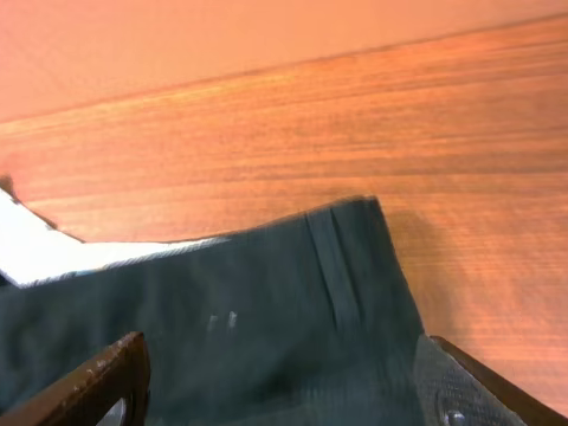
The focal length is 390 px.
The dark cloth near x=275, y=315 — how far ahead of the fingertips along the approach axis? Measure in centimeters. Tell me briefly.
Approx. 10.5 cm.
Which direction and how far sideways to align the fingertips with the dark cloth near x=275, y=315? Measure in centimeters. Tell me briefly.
Probably 1.0 cm to the left.
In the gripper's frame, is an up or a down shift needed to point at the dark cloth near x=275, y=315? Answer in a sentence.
The gripper should go down.
